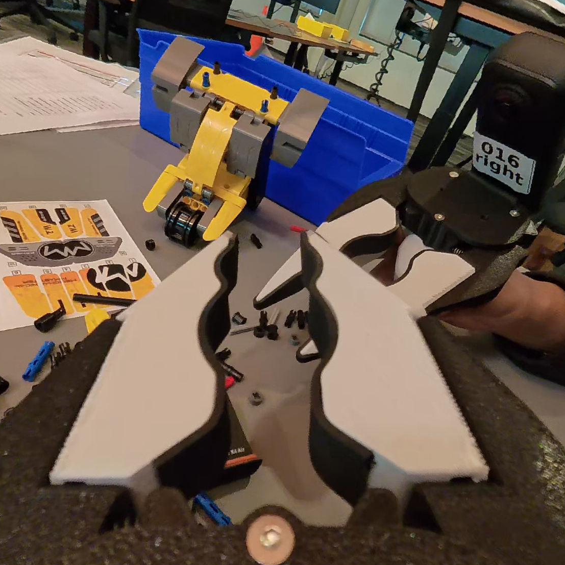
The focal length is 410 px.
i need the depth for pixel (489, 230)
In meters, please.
Around 0.228m
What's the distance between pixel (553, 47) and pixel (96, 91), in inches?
Around 20.6in
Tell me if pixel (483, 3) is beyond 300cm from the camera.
No
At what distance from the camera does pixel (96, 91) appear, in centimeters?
Around 53.1cm
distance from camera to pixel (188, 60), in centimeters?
Around 30.3cm
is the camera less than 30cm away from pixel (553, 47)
Yes
